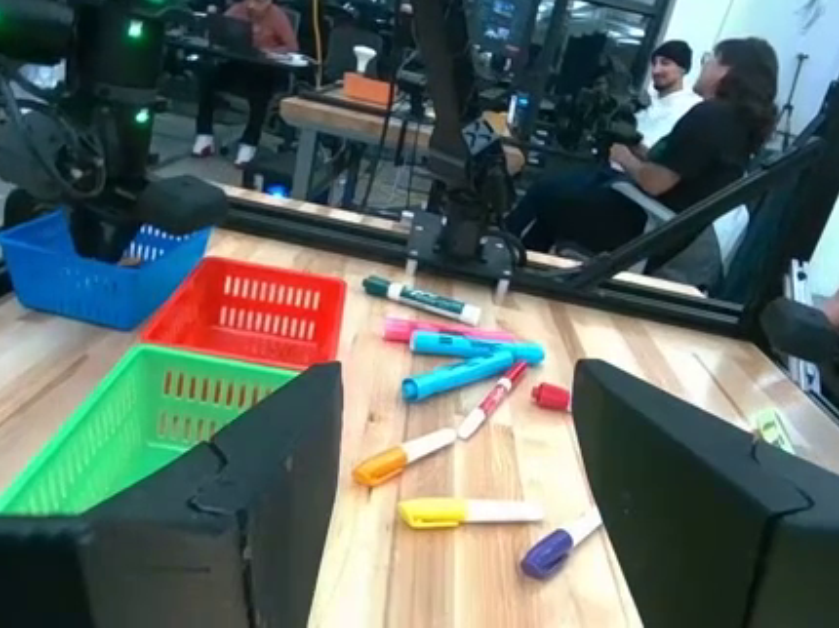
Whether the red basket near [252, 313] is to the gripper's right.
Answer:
No.
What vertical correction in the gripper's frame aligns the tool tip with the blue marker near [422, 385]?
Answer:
Move 17.4 centimetres down.
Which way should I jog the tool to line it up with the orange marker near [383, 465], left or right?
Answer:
Should be left.
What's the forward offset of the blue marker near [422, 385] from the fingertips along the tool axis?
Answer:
31.6 centimetres ahead.
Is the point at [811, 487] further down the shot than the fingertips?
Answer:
Yes.
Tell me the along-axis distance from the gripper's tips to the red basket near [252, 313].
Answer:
37.4 centimetres in the pointing direction.
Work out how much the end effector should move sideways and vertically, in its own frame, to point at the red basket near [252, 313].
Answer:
Move the gripper 13.5 centimetres left and 14.1 centimetres down.
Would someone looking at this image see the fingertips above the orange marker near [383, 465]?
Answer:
Yes.
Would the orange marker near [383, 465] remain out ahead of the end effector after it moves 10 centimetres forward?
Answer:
Yes.
